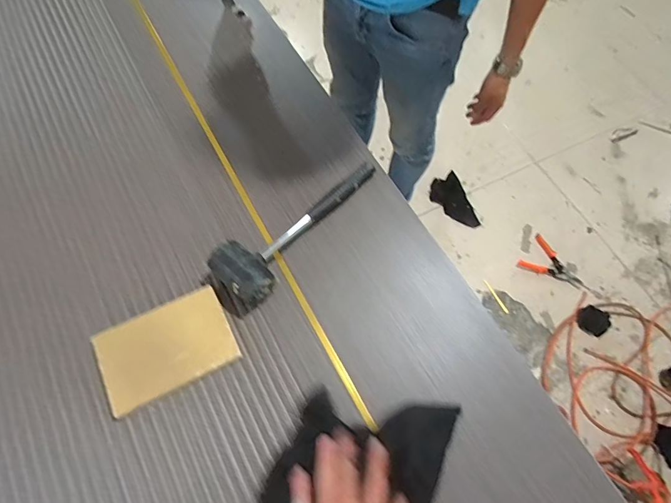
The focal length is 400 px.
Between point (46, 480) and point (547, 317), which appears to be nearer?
point (46, 480)

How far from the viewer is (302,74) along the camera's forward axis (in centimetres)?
68.7

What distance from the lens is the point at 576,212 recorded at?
1564 millimetres

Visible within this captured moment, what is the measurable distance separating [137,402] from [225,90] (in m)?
0.471

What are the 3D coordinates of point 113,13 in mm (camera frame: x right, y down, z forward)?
(-392, -426, 765)

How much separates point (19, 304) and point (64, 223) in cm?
11.6

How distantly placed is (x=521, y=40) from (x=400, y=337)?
69.6 centimetres

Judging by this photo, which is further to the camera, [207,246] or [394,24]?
[394,24]

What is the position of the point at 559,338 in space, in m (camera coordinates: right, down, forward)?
(0.791, 0.308, 1.342)

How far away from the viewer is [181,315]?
1.632ft

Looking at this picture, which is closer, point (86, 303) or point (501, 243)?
point (86, 303)

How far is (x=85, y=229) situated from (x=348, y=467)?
452 millimetres

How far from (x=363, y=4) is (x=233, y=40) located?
0.865ft

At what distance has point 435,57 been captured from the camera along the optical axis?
0.810 meters

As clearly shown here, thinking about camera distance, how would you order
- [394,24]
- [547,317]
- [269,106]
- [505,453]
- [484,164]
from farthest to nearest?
[484,164]
[547,317]
[394,24]
[269,106]
[505,453]

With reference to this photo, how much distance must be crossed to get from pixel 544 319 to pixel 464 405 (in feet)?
3.611

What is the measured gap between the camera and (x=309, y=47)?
207.7cm

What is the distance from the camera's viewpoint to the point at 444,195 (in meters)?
1.576

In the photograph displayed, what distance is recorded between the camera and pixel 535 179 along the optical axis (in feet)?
5.291

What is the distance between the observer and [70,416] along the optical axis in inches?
18.26

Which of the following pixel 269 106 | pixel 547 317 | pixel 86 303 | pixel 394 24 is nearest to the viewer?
pixel 86 303

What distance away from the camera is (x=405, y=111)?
0.972 metres

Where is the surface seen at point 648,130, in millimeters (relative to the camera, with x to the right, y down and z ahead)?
(1529, -592, 1817)
